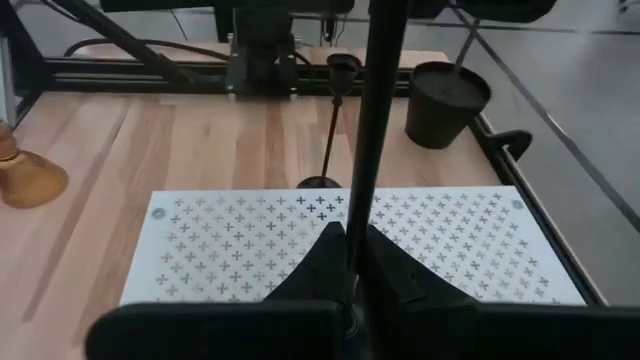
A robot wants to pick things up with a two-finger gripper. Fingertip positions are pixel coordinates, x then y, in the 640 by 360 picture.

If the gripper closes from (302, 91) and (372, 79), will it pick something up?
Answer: Yes

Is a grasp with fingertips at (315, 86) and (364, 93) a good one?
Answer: Yes

